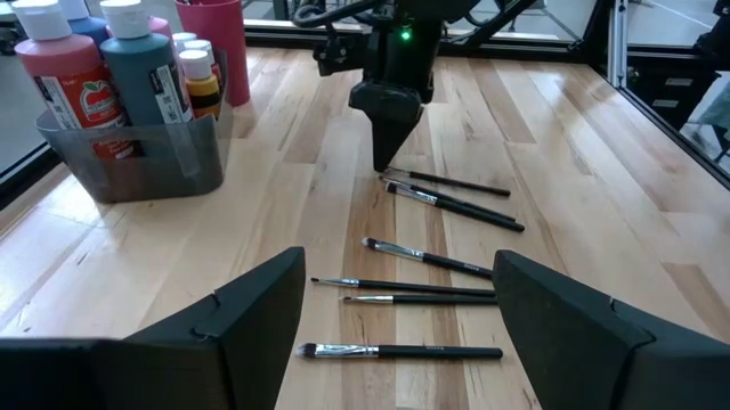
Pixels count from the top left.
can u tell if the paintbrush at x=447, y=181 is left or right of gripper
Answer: right
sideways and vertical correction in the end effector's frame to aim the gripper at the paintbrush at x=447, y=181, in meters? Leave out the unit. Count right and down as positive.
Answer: 0.073, 0.050
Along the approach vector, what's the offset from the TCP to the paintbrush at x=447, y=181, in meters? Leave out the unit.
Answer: 0.278
